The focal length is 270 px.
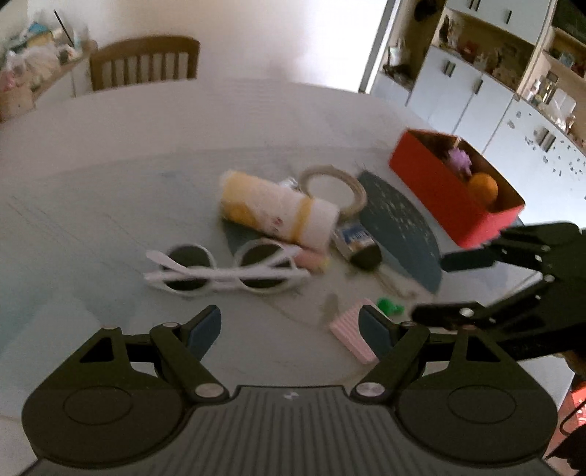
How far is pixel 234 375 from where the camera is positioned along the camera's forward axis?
0.168m

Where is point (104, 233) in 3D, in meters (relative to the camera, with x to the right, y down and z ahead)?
(-0.175, -0.010, 0.215)

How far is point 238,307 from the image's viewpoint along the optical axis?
0.662ft

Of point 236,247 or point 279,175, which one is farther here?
point 279,175

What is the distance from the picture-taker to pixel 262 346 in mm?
186

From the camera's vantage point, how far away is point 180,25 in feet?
2.508

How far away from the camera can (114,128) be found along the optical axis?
326 mm

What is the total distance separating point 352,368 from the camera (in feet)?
0.611

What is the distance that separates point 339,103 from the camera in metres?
0.518

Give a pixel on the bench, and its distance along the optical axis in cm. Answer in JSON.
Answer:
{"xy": [110, 153], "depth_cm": 28.7}

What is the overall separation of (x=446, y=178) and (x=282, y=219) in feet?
0.740

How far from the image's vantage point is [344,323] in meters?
0.206

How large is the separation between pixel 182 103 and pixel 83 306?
0.369 metres

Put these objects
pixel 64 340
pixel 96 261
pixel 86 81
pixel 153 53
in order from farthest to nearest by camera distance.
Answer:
pixel 153 53 → pixel 86 81 → pixel 96 261 → pixel 64 340

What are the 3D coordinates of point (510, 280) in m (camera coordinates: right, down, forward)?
(0.305, 0.049, 0.288)

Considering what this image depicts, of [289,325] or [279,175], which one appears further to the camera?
[279,175]

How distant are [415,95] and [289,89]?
7.678 ft

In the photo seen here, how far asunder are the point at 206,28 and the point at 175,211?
3.425ft
